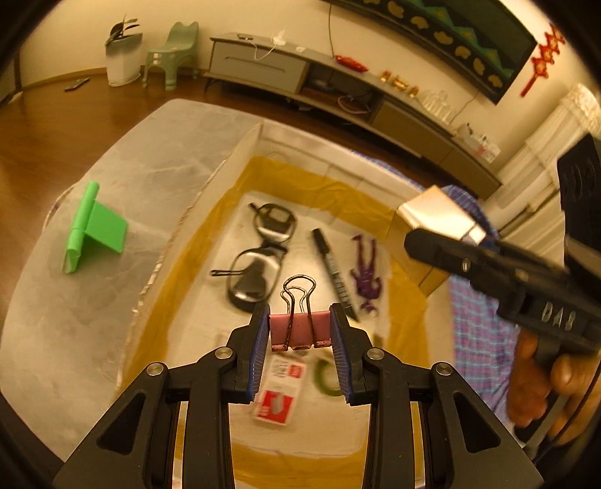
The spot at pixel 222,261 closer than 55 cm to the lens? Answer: Yes.
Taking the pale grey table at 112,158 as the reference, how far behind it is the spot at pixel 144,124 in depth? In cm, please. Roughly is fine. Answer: Something like 6 cm.
